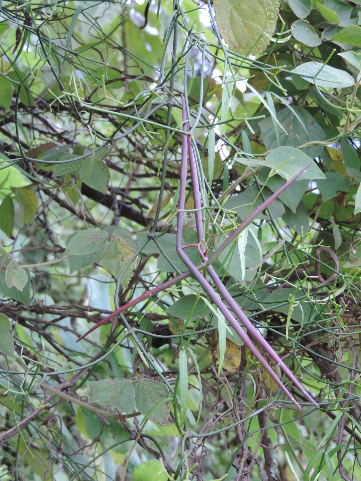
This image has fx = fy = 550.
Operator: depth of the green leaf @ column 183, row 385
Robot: From the lens, the green leaf @ column 183, row 385 is about 47 centimetres away.
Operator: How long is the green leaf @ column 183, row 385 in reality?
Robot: Based on the photo, the length of the green leaf @ column 183, row 385 is estimated at 6 centimetres.
